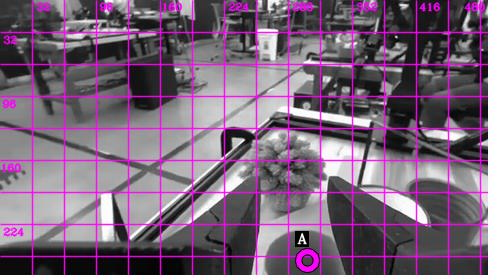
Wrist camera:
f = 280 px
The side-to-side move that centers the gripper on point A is 2.7 cm to the right.
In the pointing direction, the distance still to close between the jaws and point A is 14.3 cm.
